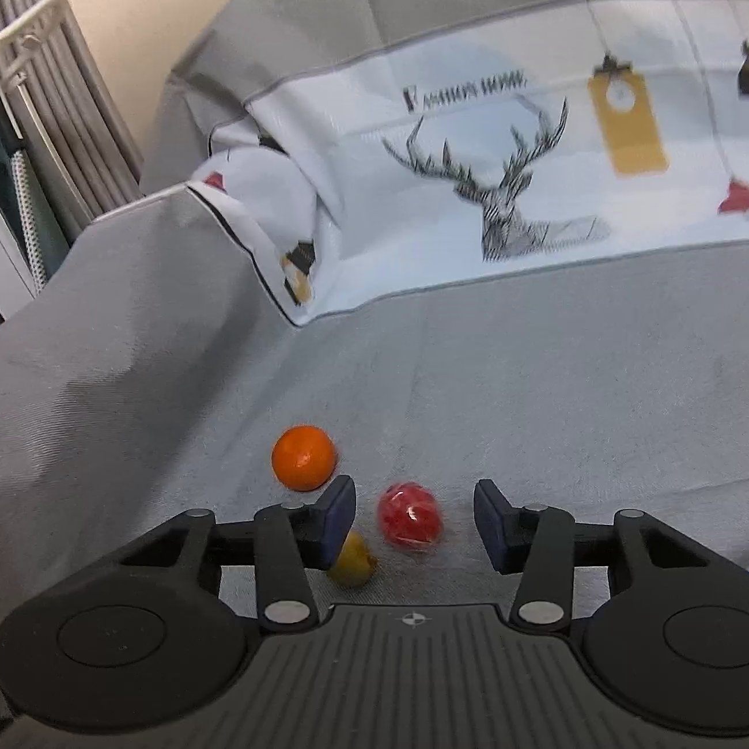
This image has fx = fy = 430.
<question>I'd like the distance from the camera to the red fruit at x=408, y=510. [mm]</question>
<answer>183</answer>
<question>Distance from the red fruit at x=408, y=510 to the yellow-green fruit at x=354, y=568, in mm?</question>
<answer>37</answer>
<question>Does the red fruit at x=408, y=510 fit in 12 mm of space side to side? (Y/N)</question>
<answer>N</answer>
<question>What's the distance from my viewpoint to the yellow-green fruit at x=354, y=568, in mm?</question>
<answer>180</answer>
